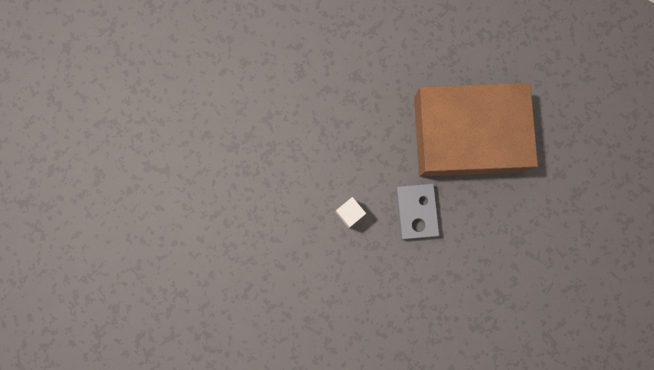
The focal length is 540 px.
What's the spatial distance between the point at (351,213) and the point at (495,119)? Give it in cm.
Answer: 23 centimeters
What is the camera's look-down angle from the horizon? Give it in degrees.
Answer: 83 degrees
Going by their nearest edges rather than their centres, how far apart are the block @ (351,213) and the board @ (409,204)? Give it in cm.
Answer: 5 centimeters
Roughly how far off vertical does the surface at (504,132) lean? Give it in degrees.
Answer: 90 degrees
